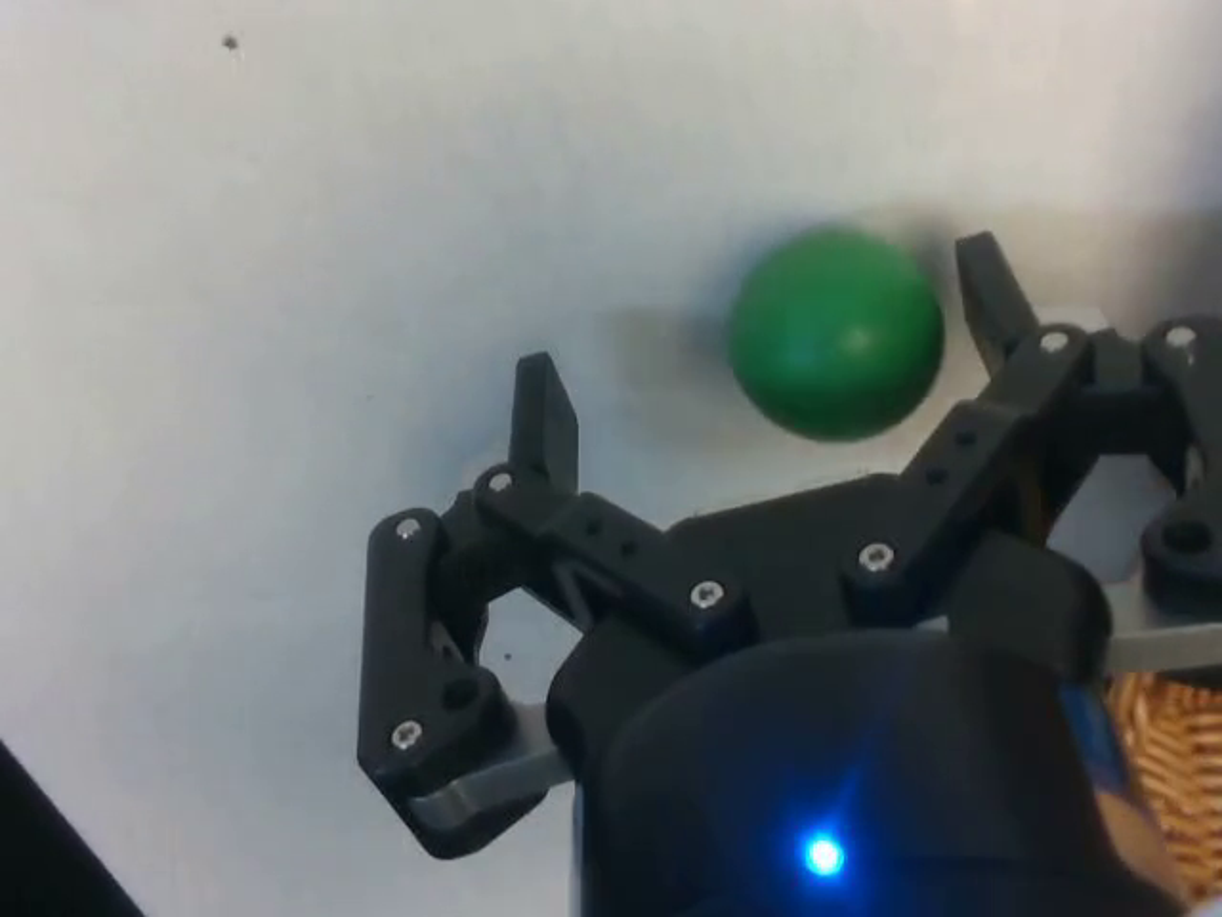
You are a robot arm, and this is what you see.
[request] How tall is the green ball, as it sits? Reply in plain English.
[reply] As it sits, the green ball is 4.7 cm tall.
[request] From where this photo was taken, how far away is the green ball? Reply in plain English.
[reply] The range from the camera to the green ball is 21.5 cm.
